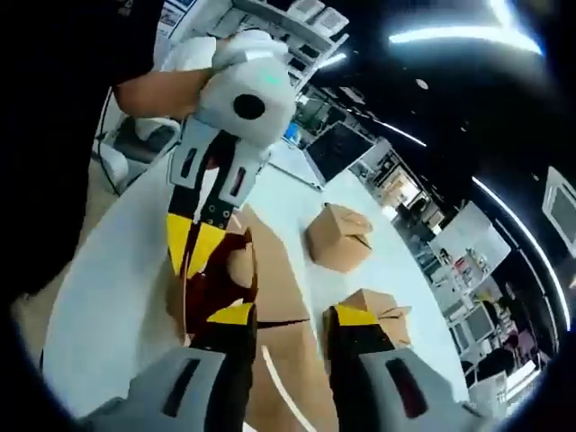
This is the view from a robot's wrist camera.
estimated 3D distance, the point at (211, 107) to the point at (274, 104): 4.8 centimeters.
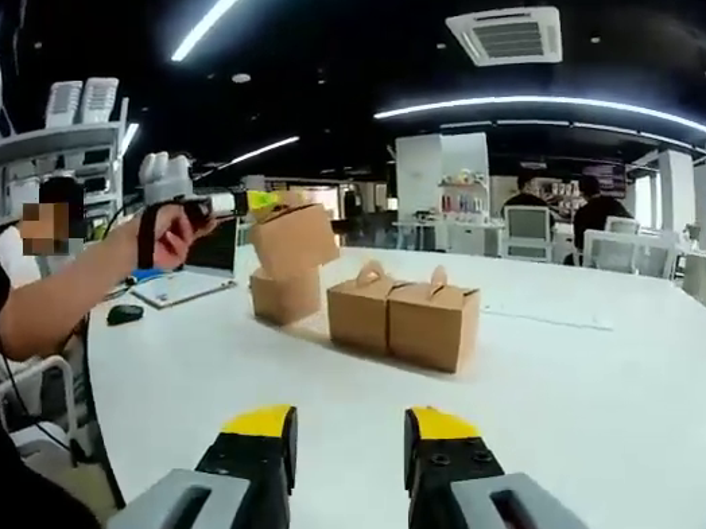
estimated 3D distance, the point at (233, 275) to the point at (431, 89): 366.2 centimeters.
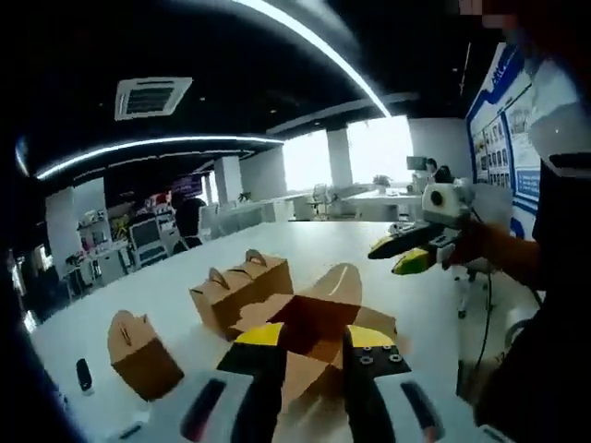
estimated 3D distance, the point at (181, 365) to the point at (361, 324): 27.5 centimeters.
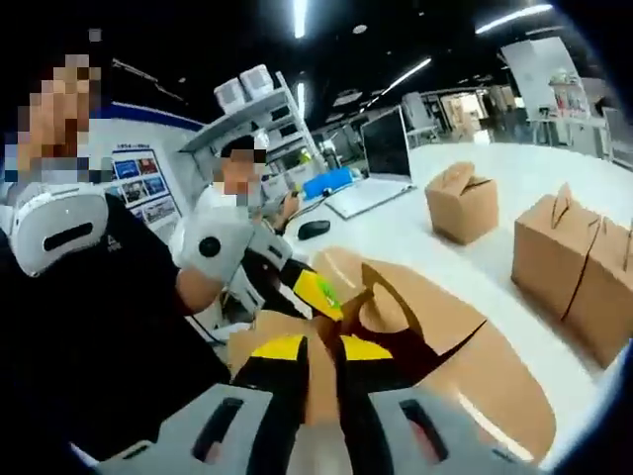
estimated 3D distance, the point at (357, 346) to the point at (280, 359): 4.0 centimeters.
